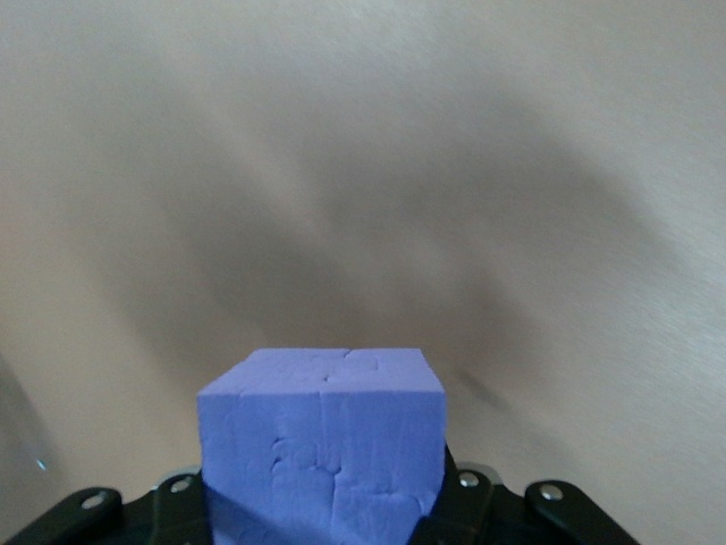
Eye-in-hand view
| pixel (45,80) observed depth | 27.9 centimeters |
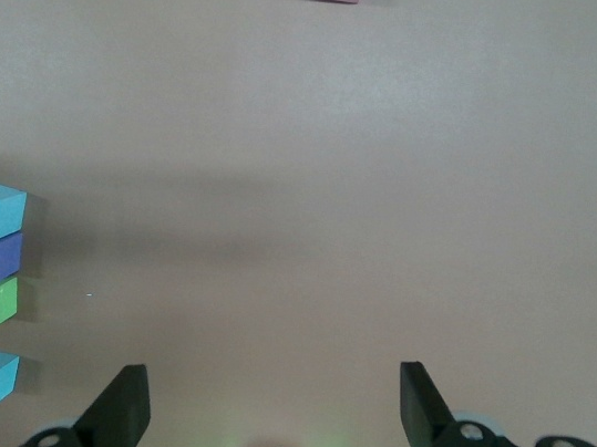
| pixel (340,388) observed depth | 69.8 centimeters |
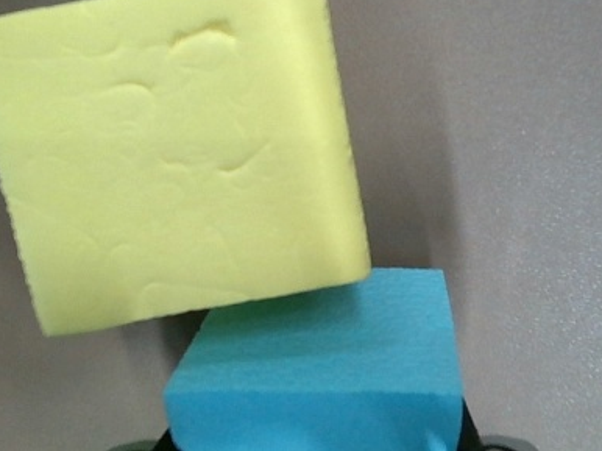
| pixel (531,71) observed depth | 15.1 centimeters |
